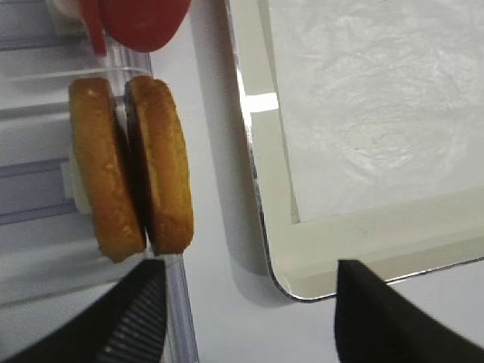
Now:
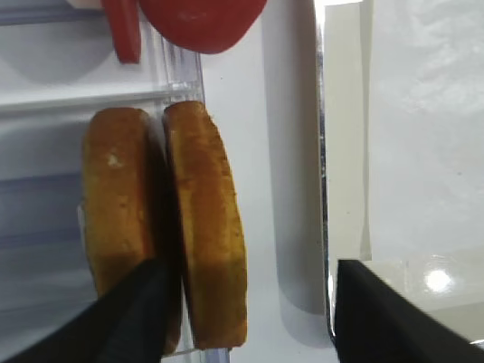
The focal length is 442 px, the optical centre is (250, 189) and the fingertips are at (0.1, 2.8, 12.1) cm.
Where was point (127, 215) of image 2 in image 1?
[102, 120]
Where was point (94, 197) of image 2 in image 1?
[79, 111]
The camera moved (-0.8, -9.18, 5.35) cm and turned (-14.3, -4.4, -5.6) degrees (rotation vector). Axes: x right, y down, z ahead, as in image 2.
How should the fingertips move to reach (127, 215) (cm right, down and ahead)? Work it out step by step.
In image 1: (102, 120)
Lens distortion: small
Without the rotation = (102, 120) rotated by (14.3, 4.4, 5.6) degrees = (142, -11)
Parallax in y = -11 - 215 = -226 px
Pixels from centre = -11 - 189 = -200 px
Depth = (focal length × move down - pixels from centre × move ahead) / parallax = (442 × (-9.18) - (-200) × 5.35) / (-226) = (-4057.56 - (-1070)) / (-226) = -2987.56 / (-226) = 13.2 cm
Right of the camera = (x - centre x) × depth / focal length = (127 - 250) × 13.2 / 442 = -3.7 cm
Down from the camera = (y - centre y) × depth / focal length = (215 - 189) × 13.2 / 442 = 0.8 cm
Offset = (right, down, depth) - fingertips = (-3.7, 0.8, 13.2) - (0.1, 2.8, 12.1) = (-3.8, -2.0, 1.1) cm
Between the fingers? no
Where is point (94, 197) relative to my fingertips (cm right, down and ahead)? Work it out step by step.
In image 1: (79, 111)
Lens distortion: small
Without the rotation = (79, 111) rotated by (14.3, 4.4, 5.6) degrees = (119, -23)
Parallax in y = -23 - 197 = -220 px
Pixels from centre = -23 - 189 = -212 px
Depth = (focal length × move down - pixels from centre × move ahead) / parallax = (442 × (-9.18) - (-212) × 5.35) / (-220) = (-4057.56 - (-1134.2)) / (-220) = -2923.36 / (-220) = 13.3 cm
Right of the camera = (x - centre x) × depth / focal length = (94 - 250) × 13.3 / 442 = -4.7 cm
Down from the camera = (y - centre y) × depth / focal length = (197 - 189) × 13.3 / 442 = 0.2 cm
Offset = (right, down, depth) - fingertips = (-4.7, 0.2, 13.3) - (0.1, 2.8, 12.1) = (-4.8, -2.6, 1.2) cm
Between the fingers? no
